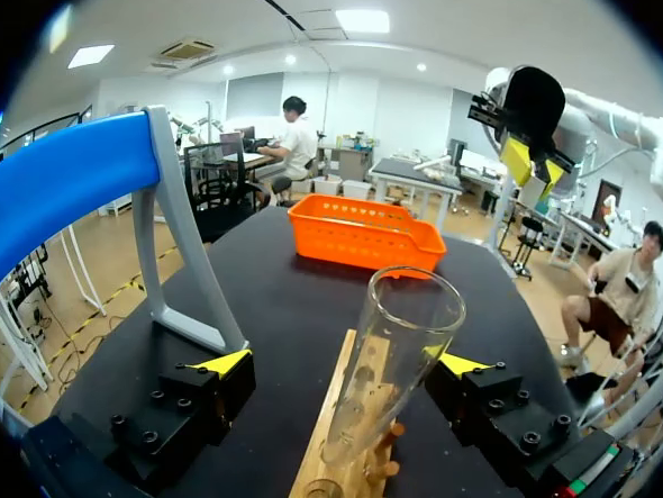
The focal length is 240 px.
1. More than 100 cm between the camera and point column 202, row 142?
yes
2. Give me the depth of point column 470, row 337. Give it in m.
That's 0.297 m.
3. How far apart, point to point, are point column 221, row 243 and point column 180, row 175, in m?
Roughly 0.339 m.
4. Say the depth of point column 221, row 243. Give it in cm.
That's 48.4 cm.
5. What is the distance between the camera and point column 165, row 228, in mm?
Its depth is about 2331 mm.
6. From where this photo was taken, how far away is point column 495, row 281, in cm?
Its depth is about 44.5 cm.
